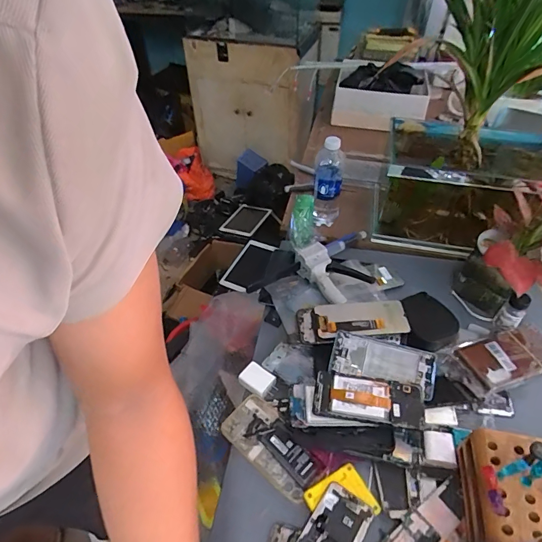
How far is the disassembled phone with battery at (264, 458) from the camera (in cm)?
60.1
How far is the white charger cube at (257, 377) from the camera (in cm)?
66.2
